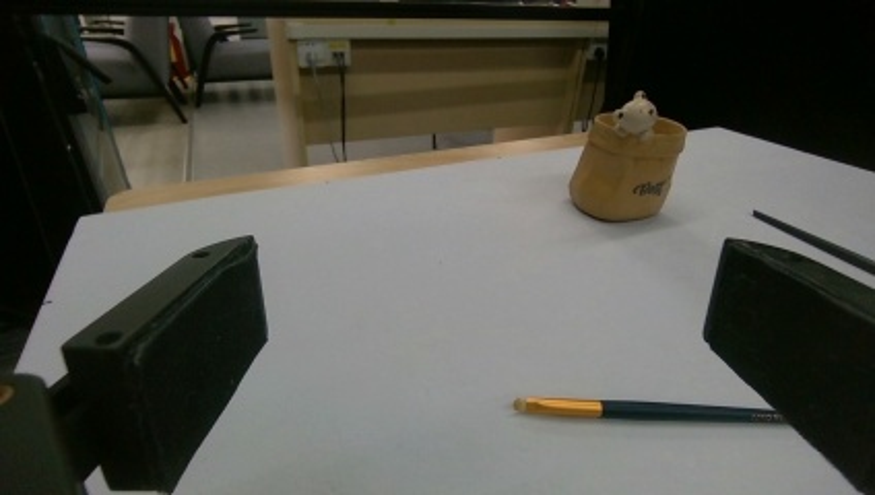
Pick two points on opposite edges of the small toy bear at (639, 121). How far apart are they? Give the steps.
Actual span ≈ 3.0 cm
Endpoints: (623, 105), (650, 132)
Apparent span = sqrt((650 - 623)^2 + (132 - 105)^2) = 38 px
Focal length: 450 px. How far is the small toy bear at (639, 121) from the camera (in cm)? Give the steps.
Distance = focal length * actual span / apparent span = 450 * 3.0 / 38 = 35.5 cm
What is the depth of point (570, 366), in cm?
24.0
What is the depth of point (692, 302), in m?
0.294
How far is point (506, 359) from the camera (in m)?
0.242
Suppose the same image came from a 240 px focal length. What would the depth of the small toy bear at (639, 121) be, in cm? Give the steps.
Distance = focal length * actual span / apparent span = 240 * 3.0 / 38 = 18.9 cm
